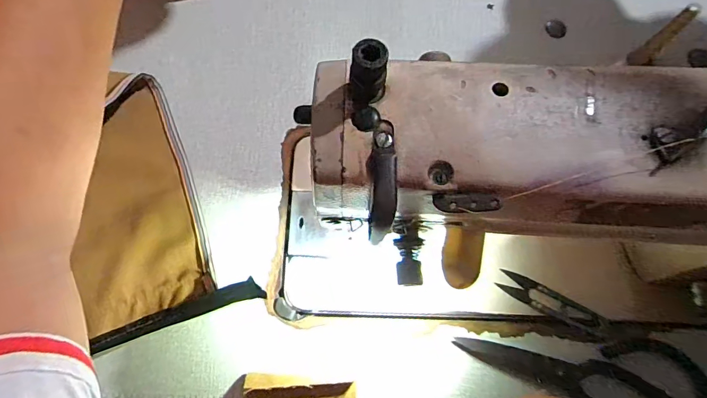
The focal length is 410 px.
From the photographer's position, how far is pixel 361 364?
36.6 cm

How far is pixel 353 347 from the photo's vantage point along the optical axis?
37.1 centimetres

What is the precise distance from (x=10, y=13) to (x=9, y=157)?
0.08m

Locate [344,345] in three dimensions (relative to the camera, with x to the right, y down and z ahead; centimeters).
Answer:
(-0.8, 13.3, 37.2)

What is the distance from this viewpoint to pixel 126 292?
366mm

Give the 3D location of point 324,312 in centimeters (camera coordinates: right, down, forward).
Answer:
(-2.7, 10.5, 38.0)

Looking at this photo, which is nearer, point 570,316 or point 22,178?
point 22,178

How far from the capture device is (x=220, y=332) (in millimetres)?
368

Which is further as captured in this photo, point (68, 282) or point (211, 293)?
point (211, 293)

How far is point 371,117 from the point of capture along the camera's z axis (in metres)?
0.19

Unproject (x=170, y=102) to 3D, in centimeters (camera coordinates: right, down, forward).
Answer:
(-19.0, -10.0, 42.6)

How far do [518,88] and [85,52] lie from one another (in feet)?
0.83

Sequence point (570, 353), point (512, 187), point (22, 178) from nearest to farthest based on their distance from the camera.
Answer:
point (512, 187) < point (22, 178) < point (570, 353)

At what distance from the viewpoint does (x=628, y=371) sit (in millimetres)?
355

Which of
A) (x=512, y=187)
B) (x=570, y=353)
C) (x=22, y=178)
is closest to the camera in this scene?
(x=512, y=187)

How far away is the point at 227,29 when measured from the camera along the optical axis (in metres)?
0.46

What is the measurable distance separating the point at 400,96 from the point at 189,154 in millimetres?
287

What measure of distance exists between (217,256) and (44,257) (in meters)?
0.16

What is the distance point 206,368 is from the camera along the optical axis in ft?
1.18

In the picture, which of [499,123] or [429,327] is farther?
[429,327]

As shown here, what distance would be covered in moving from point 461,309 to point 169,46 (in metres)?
0.41

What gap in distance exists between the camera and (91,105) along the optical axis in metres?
0.26

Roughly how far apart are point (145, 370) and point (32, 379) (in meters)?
0.20
